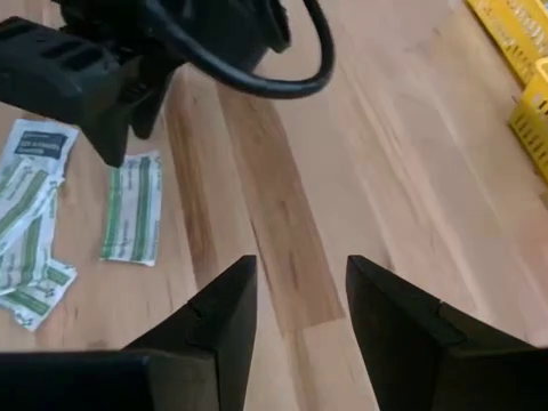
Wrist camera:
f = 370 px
Measured against the claw, the green-and-white strip packet near [134, 194] lies left.
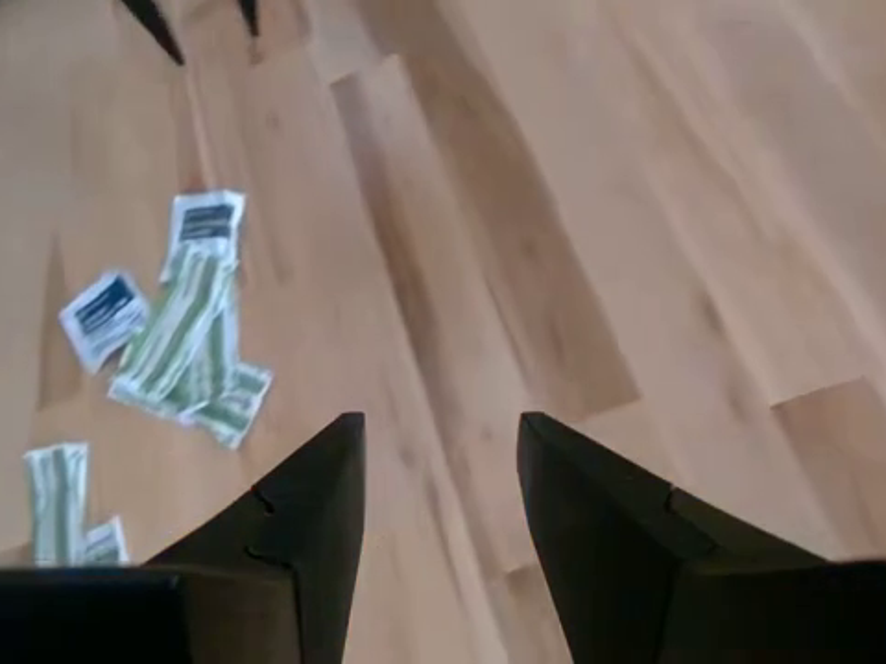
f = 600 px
Measured against the claw, the green-and-white strip packet near [56, 463] lies left.
